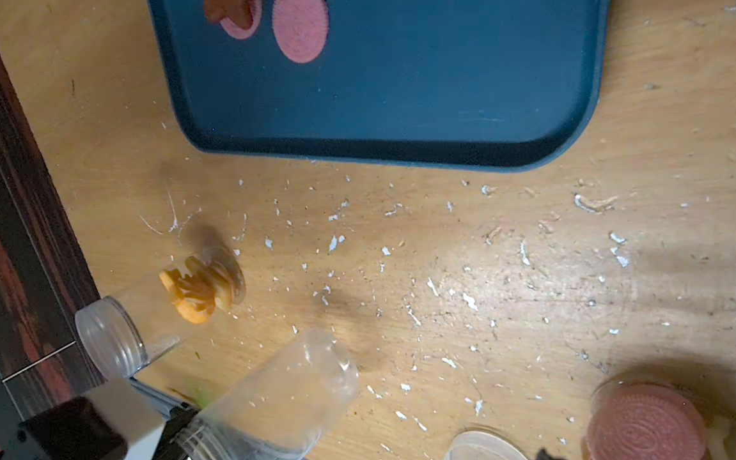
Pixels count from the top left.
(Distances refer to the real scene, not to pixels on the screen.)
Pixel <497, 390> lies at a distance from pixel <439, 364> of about 3.9 centimeters.
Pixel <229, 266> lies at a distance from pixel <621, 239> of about 31.5 centimeters.
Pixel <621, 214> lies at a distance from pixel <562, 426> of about 12.6 centimeters.
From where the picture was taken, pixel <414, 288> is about 28.6 centimeters away.
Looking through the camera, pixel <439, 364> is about 29.7 centimeters away.
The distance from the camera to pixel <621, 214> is 20.7 centimeters.
